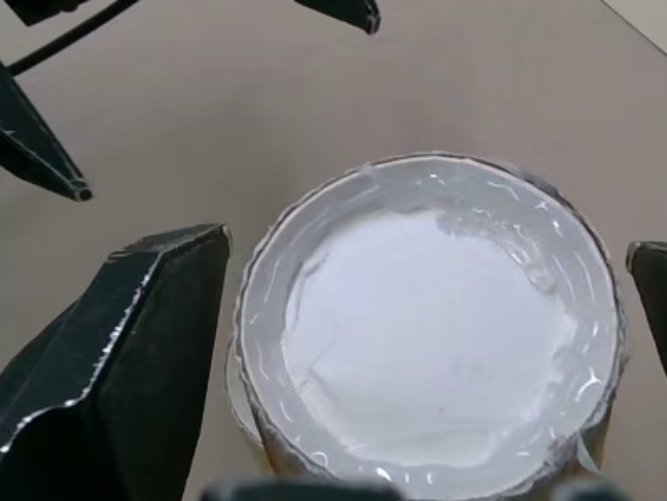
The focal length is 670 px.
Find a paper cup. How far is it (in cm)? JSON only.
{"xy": [428, 347], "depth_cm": 8.4}
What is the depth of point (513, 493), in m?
0.07
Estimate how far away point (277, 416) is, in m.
0.08
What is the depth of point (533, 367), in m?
0.08
